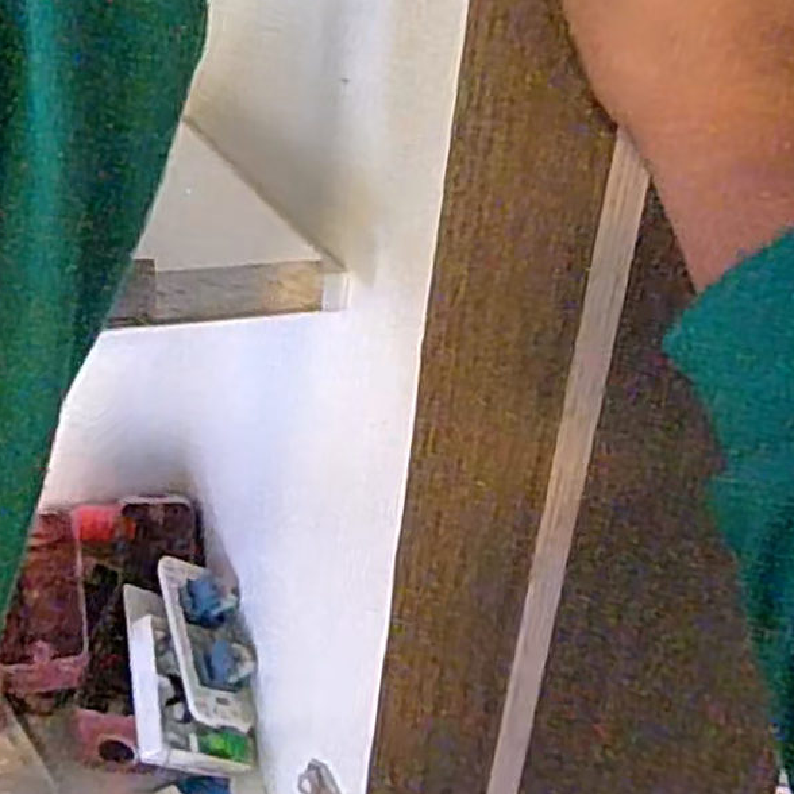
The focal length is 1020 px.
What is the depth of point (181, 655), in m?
0.61
